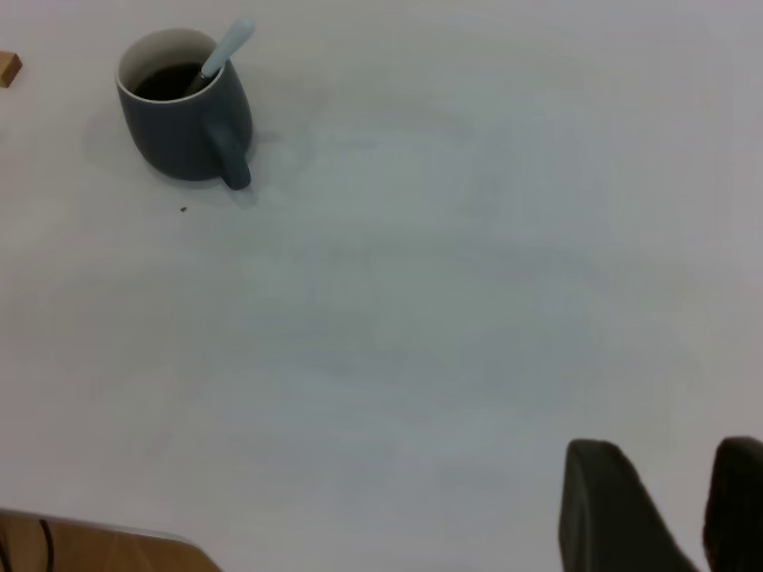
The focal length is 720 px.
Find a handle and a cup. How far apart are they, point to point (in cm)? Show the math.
Handle: at (229, 151), depth: about 54.7 cm
Cup: at (194, 137), depth: about 53.9 cm
Difference across the image: about 2.5 cm
Depth difference = 54.7 - 53.9 = 0.8 cm
Distance = sqrt(difference across the image^2 + depth difference^2) = sqrt(2.5^2 + 0.8^2) = 2.6 cm
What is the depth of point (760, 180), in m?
0.602
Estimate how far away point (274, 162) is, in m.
0.602
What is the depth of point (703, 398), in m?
0.505
